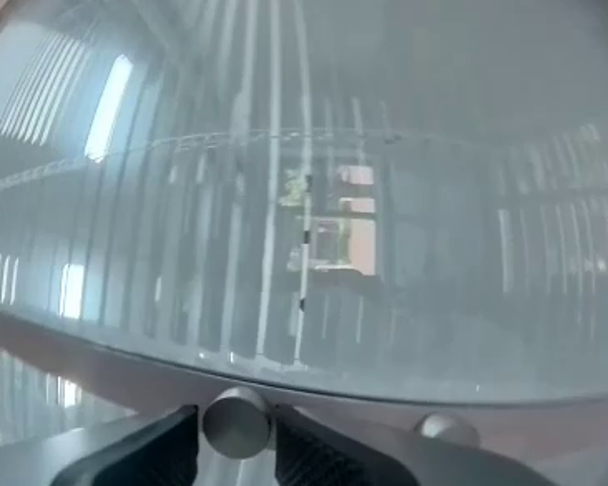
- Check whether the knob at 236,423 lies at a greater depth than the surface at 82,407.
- no
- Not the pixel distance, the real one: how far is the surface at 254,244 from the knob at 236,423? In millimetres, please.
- 99 millimetres
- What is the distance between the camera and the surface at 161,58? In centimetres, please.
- 20 centimetres
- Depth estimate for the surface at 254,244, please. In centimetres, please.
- 15 centimetres
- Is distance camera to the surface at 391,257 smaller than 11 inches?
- yes
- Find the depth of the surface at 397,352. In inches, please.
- 5 inches
